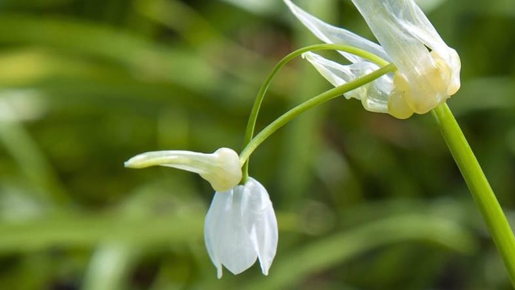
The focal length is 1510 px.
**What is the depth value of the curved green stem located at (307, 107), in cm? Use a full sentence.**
From the lens, the curved green stem located at (307, 107) is about 16.8 centimeters away.

